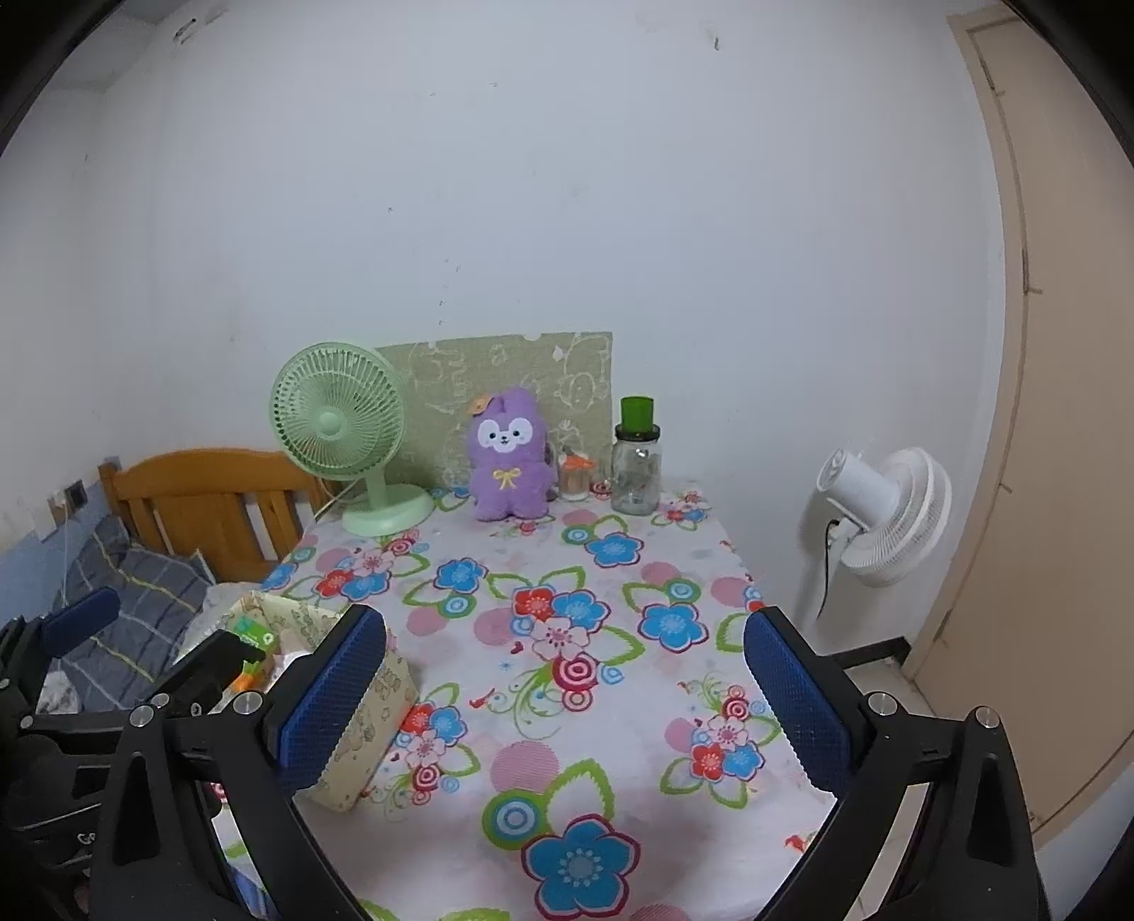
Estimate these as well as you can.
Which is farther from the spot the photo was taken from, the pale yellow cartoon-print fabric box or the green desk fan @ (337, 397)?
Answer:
The farther one is the green desk fan.
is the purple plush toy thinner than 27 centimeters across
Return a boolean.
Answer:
true
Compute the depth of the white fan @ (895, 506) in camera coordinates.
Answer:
That's 64.7 centimeters.
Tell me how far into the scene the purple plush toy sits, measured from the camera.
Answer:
The purple plush toy sits about 70.7 centimeters away.
